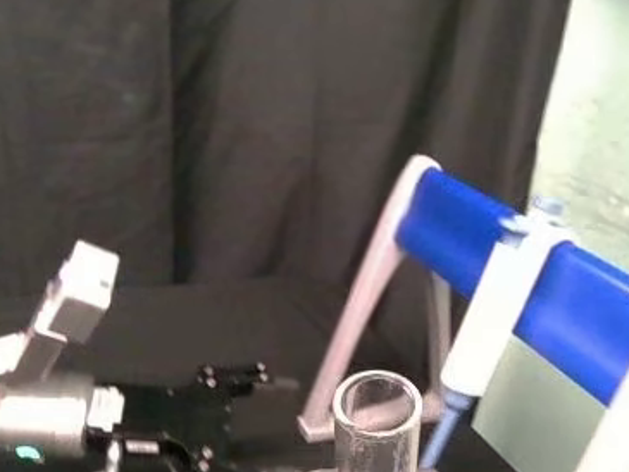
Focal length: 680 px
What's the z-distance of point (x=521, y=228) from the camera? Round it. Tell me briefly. 42 cm or so.
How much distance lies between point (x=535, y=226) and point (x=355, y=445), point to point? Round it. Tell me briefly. Best guess: 32 cm.
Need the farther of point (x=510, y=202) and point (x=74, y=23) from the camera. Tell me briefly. Point (x=510, y=202), I'd say.
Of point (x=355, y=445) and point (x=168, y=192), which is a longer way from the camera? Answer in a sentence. Point (x=168, y=192) is farther.
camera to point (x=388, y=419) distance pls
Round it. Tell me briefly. Depth: 14 cm.
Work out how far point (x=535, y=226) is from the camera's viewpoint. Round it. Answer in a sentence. That's 42 cm.
